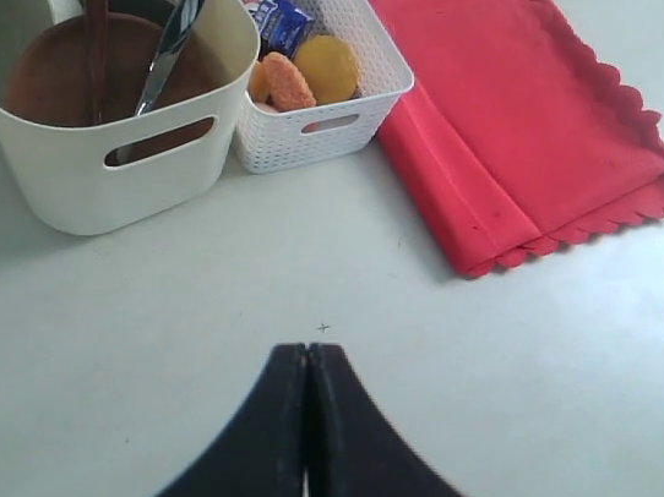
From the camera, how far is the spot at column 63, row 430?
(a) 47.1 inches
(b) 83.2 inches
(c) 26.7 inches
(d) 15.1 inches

(d) 15.1 inches

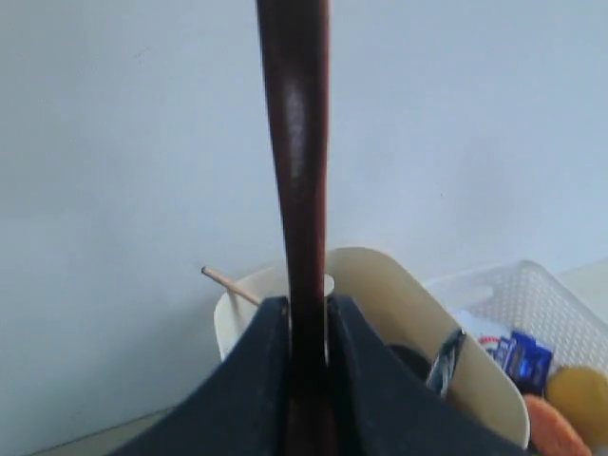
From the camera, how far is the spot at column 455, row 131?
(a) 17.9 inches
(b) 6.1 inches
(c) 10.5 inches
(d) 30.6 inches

(a) 17.9 inches

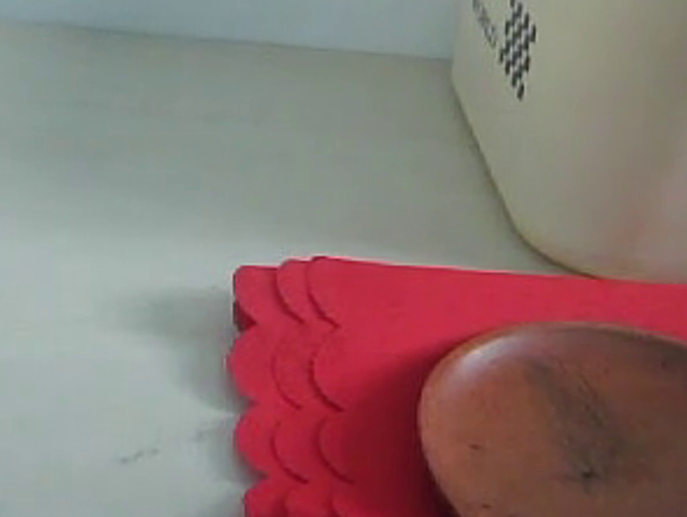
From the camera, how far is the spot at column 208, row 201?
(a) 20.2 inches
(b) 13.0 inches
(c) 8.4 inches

(a) 20.2 inches

